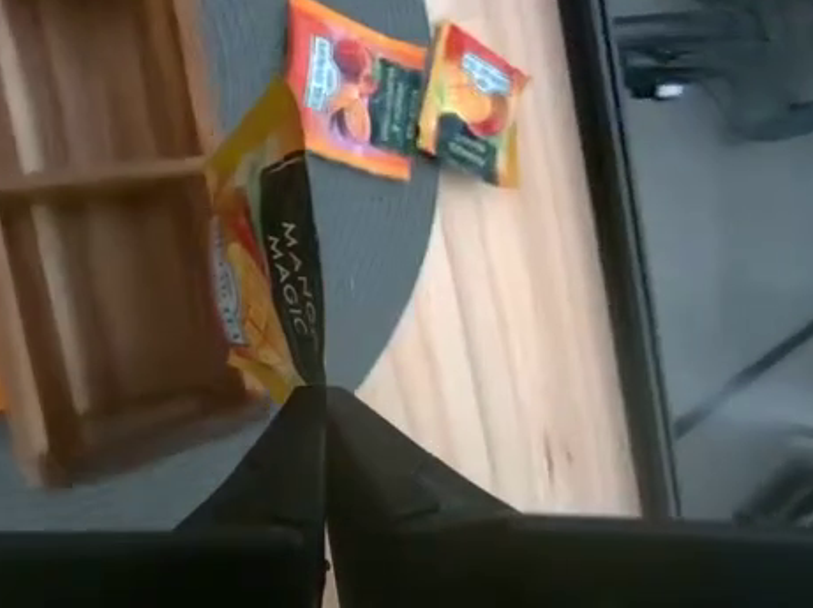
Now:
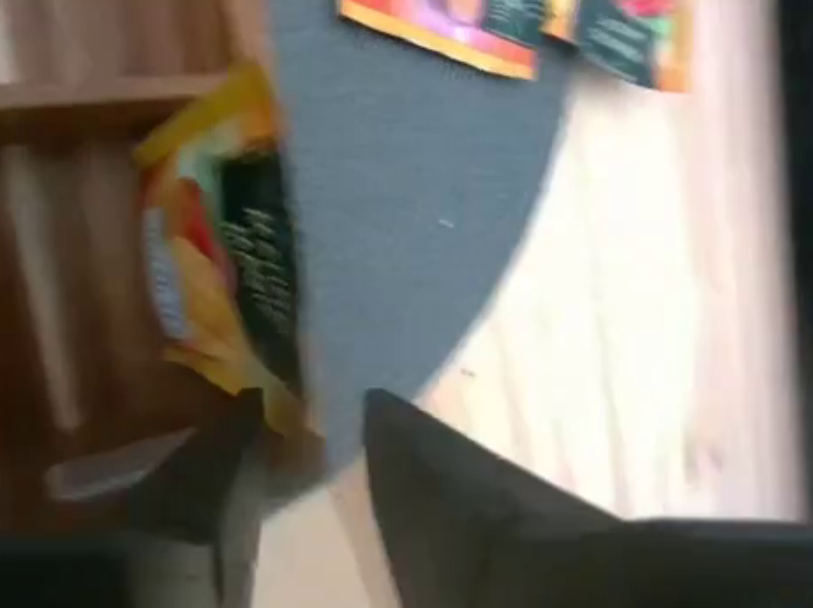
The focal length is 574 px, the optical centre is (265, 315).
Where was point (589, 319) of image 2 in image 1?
[463, 354]
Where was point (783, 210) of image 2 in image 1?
[599, 270]
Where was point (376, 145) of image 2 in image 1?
hidden
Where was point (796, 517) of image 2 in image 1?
[630, 505]
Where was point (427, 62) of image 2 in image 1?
[338, 170]
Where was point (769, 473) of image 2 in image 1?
[608, 471]
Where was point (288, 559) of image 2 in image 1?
hidden
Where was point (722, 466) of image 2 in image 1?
[572, 466]
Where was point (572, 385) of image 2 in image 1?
[453, 404]
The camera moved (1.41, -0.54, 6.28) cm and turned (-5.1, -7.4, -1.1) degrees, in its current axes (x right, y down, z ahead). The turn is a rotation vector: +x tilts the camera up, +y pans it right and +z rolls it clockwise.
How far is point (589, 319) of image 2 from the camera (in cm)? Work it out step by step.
Same point in image 1: (463, 354)
Lens distortion: small
With the camera's turn undone = (463, 354) rotated by (5.1, 7.4, 1.1) degrees = (549, 308)
Disparity in x = 549 − 589 = -40 px
Pixels from centre = 549 − 265 = 284 px
Depth = (focal length × move right − pixels from centre × move ahead) / disparity = (574 × 1.41 − 284 × 6.28) / (-40) = (809.34 − 1783.52) / (-40) = -974.18 / (-40) = 24.4 cm
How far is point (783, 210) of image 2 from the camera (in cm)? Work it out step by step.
Same point in image 1: (599, 270)
Lens distortion: too large to triangulate
Estimated depth ≈ 27.5 cm
